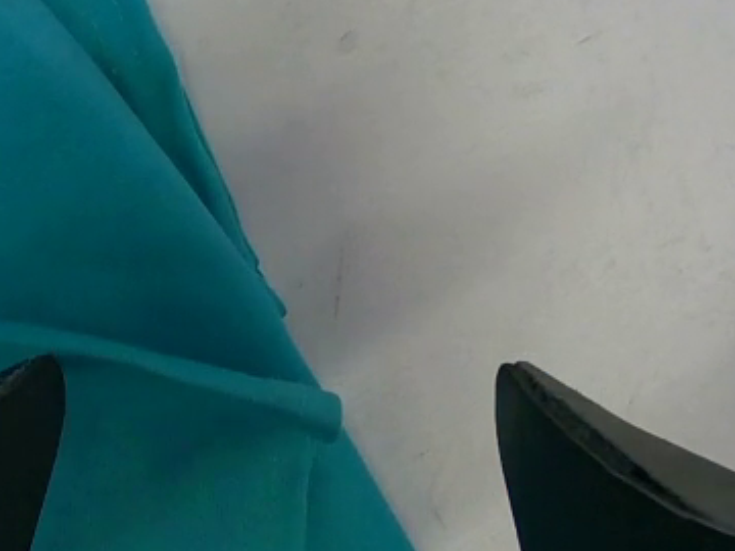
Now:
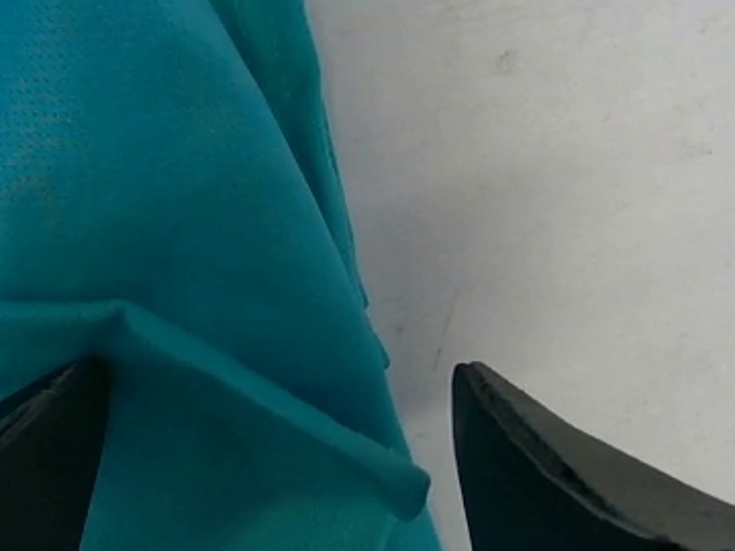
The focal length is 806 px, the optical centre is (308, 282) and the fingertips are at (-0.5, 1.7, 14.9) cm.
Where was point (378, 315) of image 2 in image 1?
[271, 271]
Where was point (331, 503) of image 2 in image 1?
[262, 436]
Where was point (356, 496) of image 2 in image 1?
[278, 430]
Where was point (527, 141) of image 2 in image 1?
[380, 104]
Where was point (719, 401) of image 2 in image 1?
[596, 302]
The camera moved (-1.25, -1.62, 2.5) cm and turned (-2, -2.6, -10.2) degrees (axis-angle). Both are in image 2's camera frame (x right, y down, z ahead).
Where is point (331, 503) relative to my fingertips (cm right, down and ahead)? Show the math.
Same point in image 1: (262, 436)
Lens distortion: small
Corrected for the turn = (262, 436) rotated by (2, 2.6, 10.2) degrees = (275, 400)
Parallax in y = 400 - 503 = -103 px
Pixels from centre = 400 - 282 = 118 px
Depth = (focal length * move down - pixels from centre * move ahead) / parallax = (806 * (-1.62) - 118 * 2.5) / (-103) = (-1305.72 - 295) / (-103) = -1600.72 / (-103) = 15.5 cm
Right of the camera = (x - centre x) * depth / focal length = (331 - 308) * 15.5 / 806 = 0.4 cm
Down from the camera = (y - centre y) * depth / focal length = (503 - 282) * 15.5 / 806 = 4.2 cm
From the fingertips = (right, down, depth) - fingertips = (0.4, 4.2, 15.5) - (-0.5, 1.7, 14.9) = (0.9, 2.5, 0.6) cm
Between the fingers? no
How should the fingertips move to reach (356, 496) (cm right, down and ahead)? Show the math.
Same point in image 1: (278, 430)
Lens distortion: small
Corrected for the turn = (278, 430) rotated by (2, 2.6, 10.2) degrees = (291, 397)
Parallax in y = 397 - 496 = -99 px
Pixels from centre = 397 - 282 = 115 px
Depth = (focal length * move down - pixels from centre * move ahead) / parallax = (806 * (-1.62) - 115 * 2.5) / (-99) = (-1305.72 - 287.5) / (-99) = -1593.22 / (-99) = 16.1 cm
Right of the camera = (x - centre x) * depth / focal length = (356 - 308) * 16.1 / 806 = 1.0 cm
Down from the camera = (y - centre y) * depth / focal length = (496 - 282) * 16.1 / 806 = 4.3 cm
From the fingertips = (right, down, depth) - fingertips = (1.0, 4.3, 16.1) - (-0.5, 1.7, 14.9) = (1.5, 2.6, 1.2) cm
Between the fingers? no
